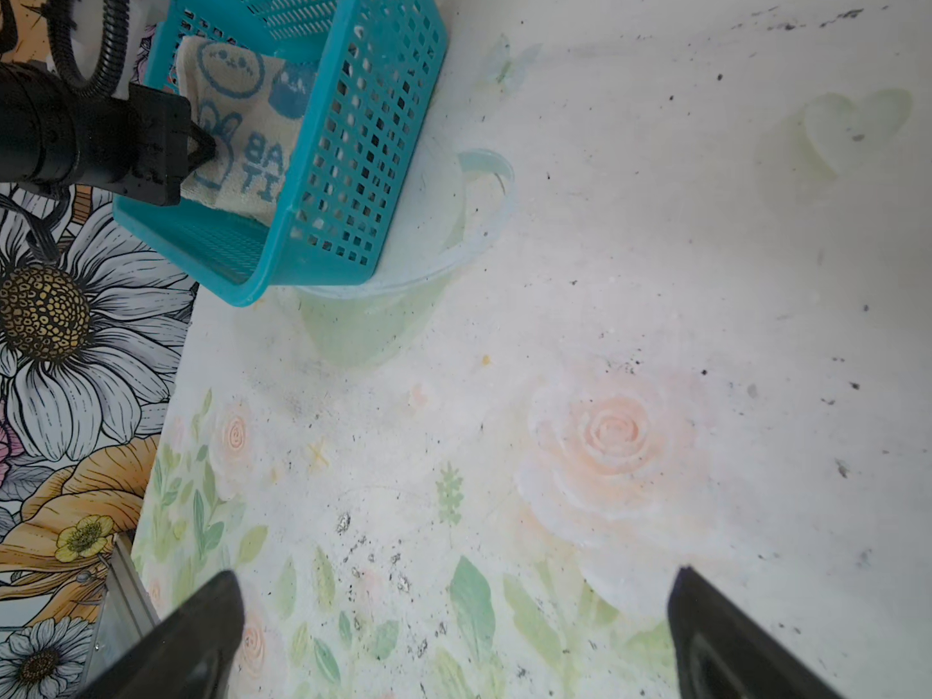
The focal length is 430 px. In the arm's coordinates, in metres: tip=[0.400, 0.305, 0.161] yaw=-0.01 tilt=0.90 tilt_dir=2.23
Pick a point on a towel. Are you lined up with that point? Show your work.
Towel: pixel (245, 90)
Where the gripper would land, going straight down: (638, 508)
Gap right in the image ≈ -0.268 m
Gap up in the image ≈ 0.300 m
Image right, in the arm's axes = (cos(yaw), sin(yaw)) = (cos(-0.01), sin(-0.01)) = (1.000, -0.010)
Image up, in the arm's axes = (-sin(yaw), cos(yaw)) = (0.010, 1.000)
Move = gap right · image right + gap up · image up = -0.268 · (1.000, -0.010) + 0.300 · (0.010, 1.000) = (-0.265, 0.303) m
New position = tip + move = (0.400, 0.305) + (-0.265, 0.303) = (0.135, 0.608) m
Distance to move = √((-0.265)² + 0.303²) = 0.403 m
Lined up (within 0.02 m)? 0.403 ≥ 0.02, so no
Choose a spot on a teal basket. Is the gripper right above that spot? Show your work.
Teal basket: pixel (370, 21)
Where the gripper would land, going straight down: (638, 508)
Gap right in the image ≈ -0.106 m
Gap up in the image ≈ 0.257 m
Image right, in the arm's axes = (cos(yaw), sin(yaw)) = (cos(-0.01), sin(-0.01)) = (1.000, -0.010)
Image up, in the arm's axes = (-sin(yaw), cos(yaw)) = (0.010, 1.000)
Move = gap right · image right + gap up · image up = -0.106 · (1.000, -0.010) + 0.257 · (0.010, 1.000) = (-0.103, 0.258) m
New position = tip + move = (0.400, 0.305) + (-0.103, 0.258) = (0.297, 0.563) m
Distance to move = √((-0.103)² + 0.258²) = 0.278 m
Lined up (within 0.02 m)? 0.278 ≥ 0.02, so no
